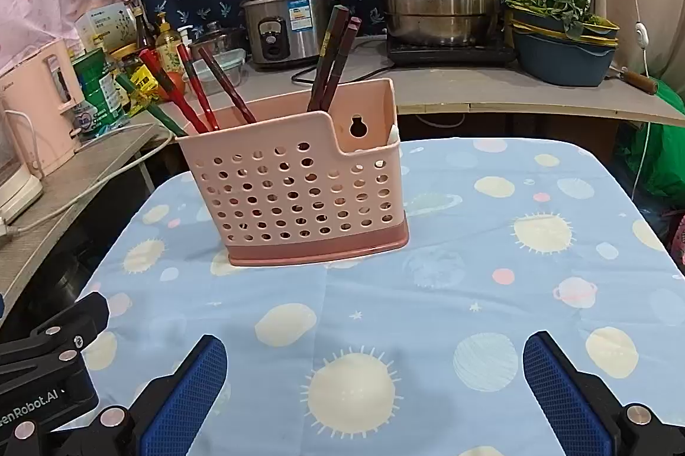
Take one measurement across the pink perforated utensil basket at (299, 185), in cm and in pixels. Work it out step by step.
True span ≈ 15.9 cm
Edge pixels: (282, 94), (309, 262)
Span in pixels = sqrt((309 - 282)^2 + (262 - 94)^2) = 170 px
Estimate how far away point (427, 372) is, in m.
0.243
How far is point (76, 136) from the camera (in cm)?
55.4
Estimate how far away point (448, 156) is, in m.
0.469
